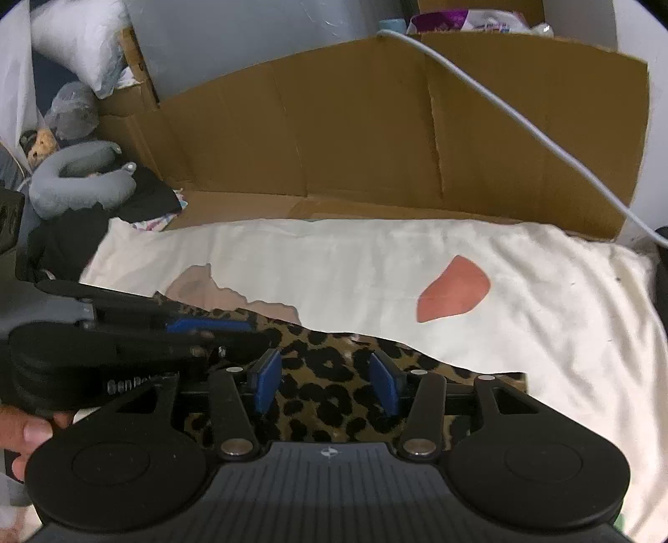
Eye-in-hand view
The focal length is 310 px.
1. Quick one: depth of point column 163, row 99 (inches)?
~20 in
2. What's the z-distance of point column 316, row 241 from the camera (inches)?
~14 in
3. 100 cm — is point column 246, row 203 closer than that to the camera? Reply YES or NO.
YES
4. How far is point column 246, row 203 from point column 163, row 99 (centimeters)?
~33 cm
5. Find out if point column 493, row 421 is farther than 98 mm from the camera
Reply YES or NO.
NO
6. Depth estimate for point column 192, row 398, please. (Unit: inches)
~3 in
